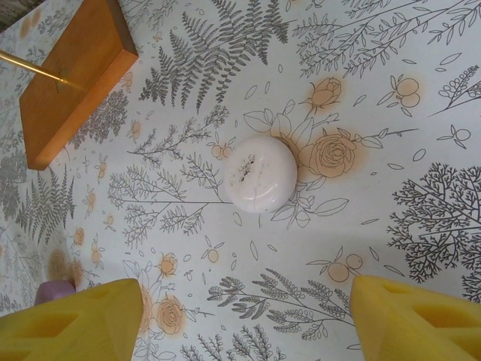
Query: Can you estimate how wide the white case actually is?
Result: About 4.8 centimeters.
